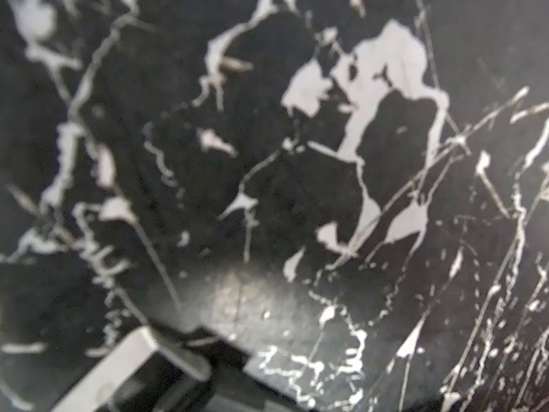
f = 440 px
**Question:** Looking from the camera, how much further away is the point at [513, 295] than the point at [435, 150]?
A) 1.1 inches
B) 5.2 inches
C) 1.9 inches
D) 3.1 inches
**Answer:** A

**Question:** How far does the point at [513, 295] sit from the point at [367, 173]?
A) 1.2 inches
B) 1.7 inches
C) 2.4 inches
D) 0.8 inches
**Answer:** C

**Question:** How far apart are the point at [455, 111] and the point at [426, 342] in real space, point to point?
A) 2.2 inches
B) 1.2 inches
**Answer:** A

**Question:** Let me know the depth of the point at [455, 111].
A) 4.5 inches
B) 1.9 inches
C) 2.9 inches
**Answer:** C

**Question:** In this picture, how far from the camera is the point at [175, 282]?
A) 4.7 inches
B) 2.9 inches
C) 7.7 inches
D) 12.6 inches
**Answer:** B

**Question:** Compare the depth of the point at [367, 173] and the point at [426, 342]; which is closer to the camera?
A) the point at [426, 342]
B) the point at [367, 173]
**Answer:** B

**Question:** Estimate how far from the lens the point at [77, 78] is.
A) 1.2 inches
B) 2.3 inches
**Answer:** B

